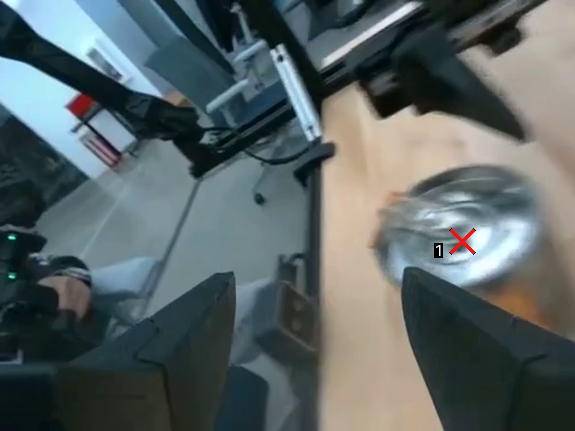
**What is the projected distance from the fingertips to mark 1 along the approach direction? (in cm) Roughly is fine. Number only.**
6

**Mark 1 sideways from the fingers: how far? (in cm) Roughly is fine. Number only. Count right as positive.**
+7

